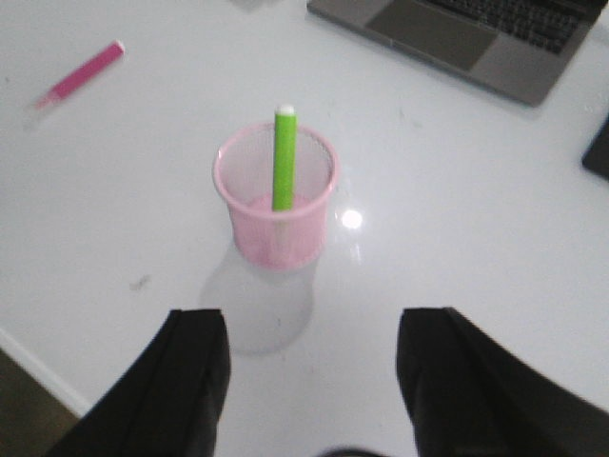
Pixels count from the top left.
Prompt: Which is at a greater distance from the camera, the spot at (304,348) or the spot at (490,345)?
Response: the spot at (304,348)

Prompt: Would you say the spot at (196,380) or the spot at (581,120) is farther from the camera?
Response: the spot at (581,120)

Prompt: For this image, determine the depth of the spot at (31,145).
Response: 18.3 inches

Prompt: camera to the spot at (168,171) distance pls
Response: 17.7 inches

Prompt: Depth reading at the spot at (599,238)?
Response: 16.4 inches

